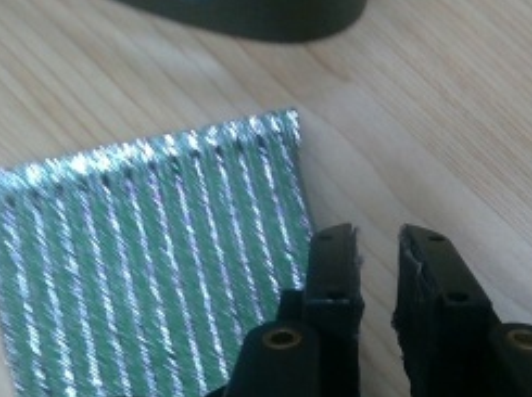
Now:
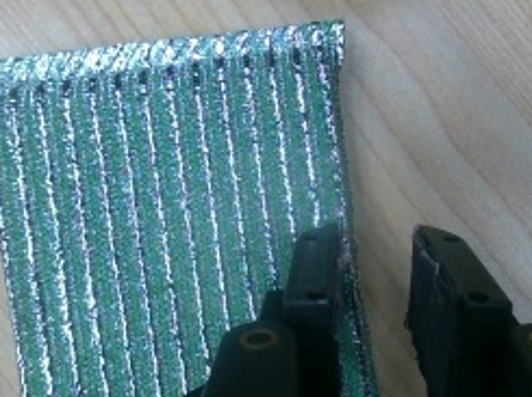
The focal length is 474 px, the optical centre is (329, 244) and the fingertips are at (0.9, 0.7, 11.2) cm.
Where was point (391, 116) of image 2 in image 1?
[344, 182]
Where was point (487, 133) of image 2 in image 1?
[425, 188]
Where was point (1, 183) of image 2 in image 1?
[1, 282]
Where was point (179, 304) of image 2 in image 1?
[180, 372]
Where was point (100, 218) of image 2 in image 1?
[99, 302]
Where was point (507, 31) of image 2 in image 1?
[425, 105]
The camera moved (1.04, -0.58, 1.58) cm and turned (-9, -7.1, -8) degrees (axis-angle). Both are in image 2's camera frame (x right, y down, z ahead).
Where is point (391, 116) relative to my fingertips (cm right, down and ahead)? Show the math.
Match in image 1: (344, 182)
Lens distortion: small
Without the rotation = (344, 182) rotated by (9, 7.1, 8) degrees = (419, 110)
Shift in x = 419 − 391 = 28 px
Pixels from centre = 419 − 329 = 90 px
Depth = (focal length × move right − pixels from centre × move ahead) ÷ shift = (474 × 1.04 − 90 × 1.58) ÷ 28 = (492.96 − 142.2) ÷ 28 = 350.76 ÷ 28 = 12.5 cm
Right of the camera = (x − centre x) × depth ÷ focal length = (391 − 329) × 12.5 ÷ 474 = 1.6 cm
Down from the camera = (y − centre y) × depth ÷ focal length = (116 − 244) × 12.5 ÷ 474 = -3.4 cm
From the fingertips = (right, down, depth) − fingertips = (1.6, -3.4, 12.5) − (0.9, 0.7, 11.2) = (0.7, -4.1, 1.3) cm
Is that point where the fingertips would close? no
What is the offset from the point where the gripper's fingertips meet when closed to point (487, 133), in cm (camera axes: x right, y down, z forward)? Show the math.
Match in image 1: (425, 188)
Lens distortion: small
Without the rotation = (425, 188) rotated by (9, 7.1, 8) degrees = (505, 127)
Shift in x = 505 − 487 = 18 px
Pixels from centre = 505 − 329 = 176 px
Depth = (focal length × move right − pixels from centre × move ahead) ÷ shift = (474 × 1.04 − 176 × 1.58) ÷ 18 = (492.96 − 278.08) ÷ 18 = 214.88 ÷ 18 = 11.9 cm
Right of the camera = (x − centre x) × depth ÷ focal length = (487 − 329) × 11.9 ÷ 474 = 4.0 cm
Down from the camera = (y − centre y) × depth ÷ focal length = (133 − 244) × 11.9 ÷ 474 = -2.8 cm
From the fingertips = (right, down, depth) − fingertips = (4.0, -2.8, 11.9) − (0.9, 0.7, 11.2) = (3.1, -3.5, 0.7) cm
Is that point where the fingertips would close? no
